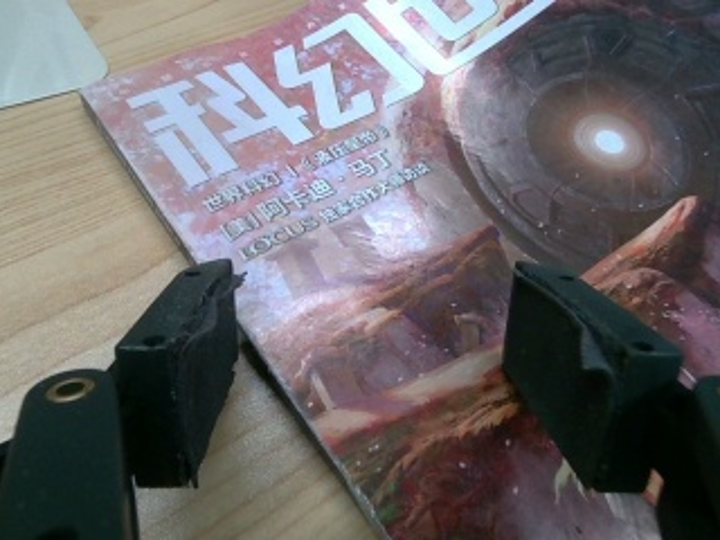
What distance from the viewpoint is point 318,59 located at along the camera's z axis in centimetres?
16.6

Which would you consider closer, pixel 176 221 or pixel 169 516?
pixel 169 516

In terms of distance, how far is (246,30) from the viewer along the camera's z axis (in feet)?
0.59

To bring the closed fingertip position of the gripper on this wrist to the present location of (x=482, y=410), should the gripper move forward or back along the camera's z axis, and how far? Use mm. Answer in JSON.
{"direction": "back", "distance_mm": 23}

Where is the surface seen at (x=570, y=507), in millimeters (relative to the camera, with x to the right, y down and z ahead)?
(35, 40, 84)

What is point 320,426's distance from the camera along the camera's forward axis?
0.321ft

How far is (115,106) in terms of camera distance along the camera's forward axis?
0.456 feet

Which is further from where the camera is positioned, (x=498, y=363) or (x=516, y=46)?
(x=516, y=46)

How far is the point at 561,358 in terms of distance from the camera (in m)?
0.08

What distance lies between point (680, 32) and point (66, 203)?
193mm

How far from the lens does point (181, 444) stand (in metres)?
0.07

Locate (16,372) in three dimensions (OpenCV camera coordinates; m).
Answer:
(-0.070, 0.021, 0.094)

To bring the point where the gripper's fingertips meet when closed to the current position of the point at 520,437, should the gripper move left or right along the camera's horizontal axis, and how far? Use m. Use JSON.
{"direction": "right", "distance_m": 0.027}

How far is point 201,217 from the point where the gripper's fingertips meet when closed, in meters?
0.05

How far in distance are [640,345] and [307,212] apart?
0.241 feet

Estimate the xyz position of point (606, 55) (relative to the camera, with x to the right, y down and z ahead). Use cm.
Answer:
(7.9, -6.9, 16.2)

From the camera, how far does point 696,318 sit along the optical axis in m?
0.11

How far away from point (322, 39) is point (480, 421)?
14.0cm

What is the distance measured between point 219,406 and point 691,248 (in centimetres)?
11.8

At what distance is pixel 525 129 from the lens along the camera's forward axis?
149 mm

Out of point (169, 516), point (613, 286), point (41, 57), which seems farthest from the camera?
point (41, 57)

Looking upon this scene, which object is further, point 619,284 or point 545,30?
point 545,30

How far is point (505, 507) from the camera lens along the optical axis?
9.2 cm

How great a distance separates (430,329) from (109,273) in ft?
0.25

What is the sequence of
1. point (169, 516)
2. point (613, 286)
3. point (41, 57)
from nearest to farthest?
point (169, 516) → point (613, 286) → point (41, 57)

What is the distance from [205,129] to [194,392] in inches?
3.65

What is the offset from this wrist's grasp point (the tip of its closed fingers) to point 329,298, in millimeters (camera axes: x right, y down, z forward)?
(-8, -1, 1)
